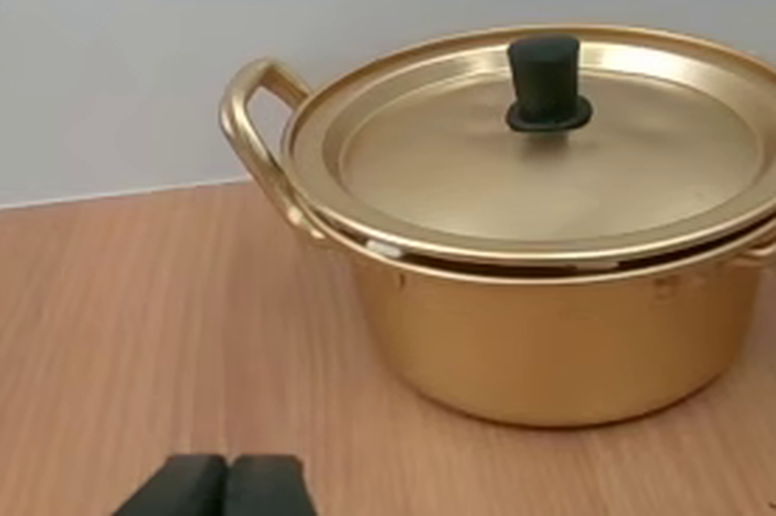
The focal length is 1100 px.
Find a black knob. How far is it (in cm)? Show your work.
Position in the image: (544, 63)
Edge pixels: (549, 35), (549, 130)
Span in the image = 130 - 35 = 95 px
Physical span ≈ 2.9 cm
Depth = focal length × physical span / span in the image = 1100 × 2.9 / 95 = 33.6 cm
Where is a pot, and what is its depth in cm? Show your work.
Position in the image: (558, 214)
Edge pixels: (564, 33), (586, 425)
Span in the image = √((586 - 564)² + (425 - 33)²) = 393 px
Physical span ≈ 11.8 cm
Depth = focal length × physical span / span in the image = 1100 × 11.8 / 393 = 33.0 cm
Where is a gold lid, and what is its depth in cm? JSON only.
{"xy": [432, 158], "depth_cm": 33.8}
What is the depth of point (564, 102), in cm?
33.6
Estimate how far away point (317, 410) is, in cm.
35.2
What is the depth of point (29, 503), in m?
0.330
